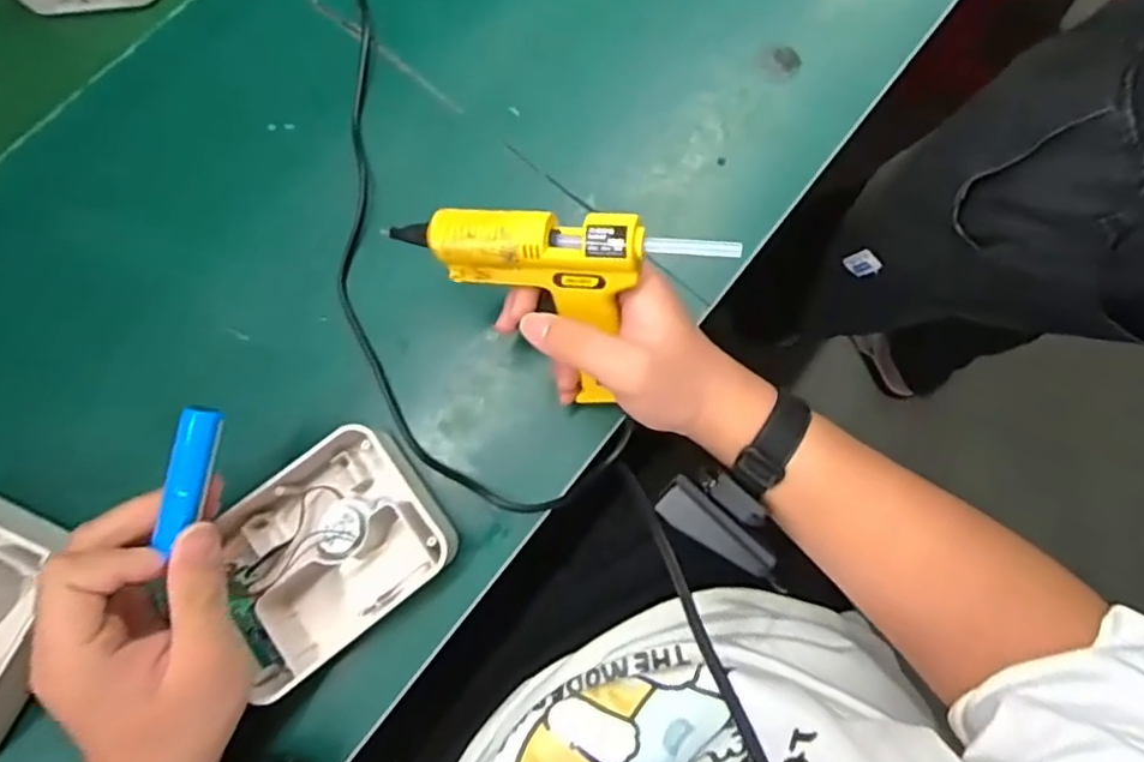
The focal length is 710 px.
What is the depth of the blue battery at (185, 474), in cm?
33.6
